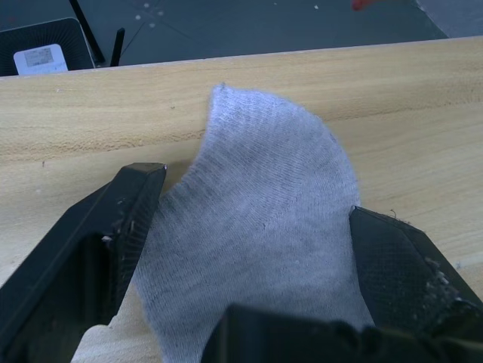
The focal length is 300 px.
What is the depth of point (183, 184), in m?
0.103
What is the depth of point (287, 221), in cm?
10.1
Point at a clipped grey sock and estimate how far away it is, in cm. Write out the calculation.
Pixel: (250, 231)
Endpoints: (215, 87), (262, 308)
Apparent span = √((262 - 215)² + (308 - 87)²) = 226 px
Physical span ≈ 8.0 cm
Depth = focal length · physical span / apparent span = 300 · 8.0 / 226 = 10.6 cm
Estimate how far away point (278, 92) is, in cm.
12.2
